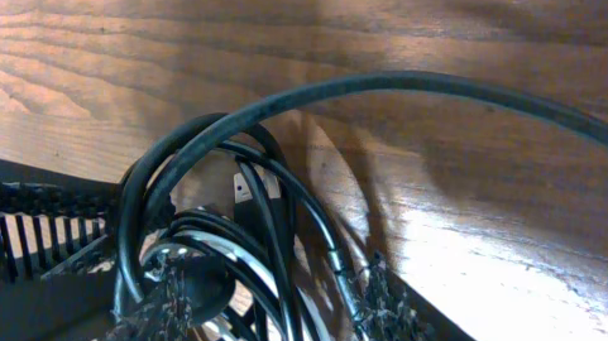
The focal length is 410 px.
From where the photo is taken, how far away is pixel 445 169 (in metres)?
0.124

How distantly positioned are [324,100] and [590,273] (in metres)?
0.088

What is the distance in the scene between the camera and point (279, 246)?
13.9 cm

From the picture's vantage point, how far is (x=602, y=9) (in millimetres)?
102

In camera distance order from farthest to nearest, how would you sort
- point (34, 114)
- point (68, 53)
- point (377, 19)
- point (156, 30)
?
1. point (34, 114)
2. point (68, 53)
3. point (156, 30)
4. point (377, 19)

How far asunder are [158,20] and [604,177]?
7.04 inches

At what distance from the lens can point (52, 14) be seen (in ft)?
0.797

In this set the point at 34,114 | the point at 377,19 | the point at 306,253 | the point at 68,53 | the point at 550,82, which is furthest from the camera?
the point at 34,114

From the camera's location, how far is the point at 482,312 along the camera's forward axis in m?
0.123

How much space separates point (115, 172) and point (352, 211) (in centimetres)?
14.3

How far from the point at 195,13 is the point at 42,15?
0.493 feet

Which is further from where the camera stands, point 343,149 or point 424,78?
point 343,149

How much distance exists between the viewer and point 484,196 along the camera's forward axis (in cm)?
12.0

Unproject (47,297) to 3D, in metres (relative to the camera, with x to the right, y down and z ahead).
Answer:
(-0.059, 0.030, 0.090)

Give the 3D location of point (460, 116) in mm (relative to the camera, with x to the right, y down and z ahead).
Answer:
(44, -15, 121)

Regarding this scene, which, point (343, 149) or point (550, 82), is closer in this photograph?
point (550, 82)

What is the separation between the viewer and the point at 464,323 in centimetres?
12.6

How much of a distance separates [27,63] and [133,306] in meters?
0.250

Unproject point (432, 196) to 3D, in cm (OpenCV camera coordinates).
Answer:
(3.8, 0.8, 12.7)

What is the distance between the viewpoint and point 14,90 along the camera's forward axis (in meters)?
0.284

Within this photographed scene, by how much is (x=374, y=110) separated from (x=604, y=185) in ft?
0.201

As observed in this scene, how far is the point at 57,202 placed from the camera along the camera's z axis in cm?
12.5

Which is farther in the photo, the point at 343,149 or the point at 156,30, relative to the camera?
the point at 156,30
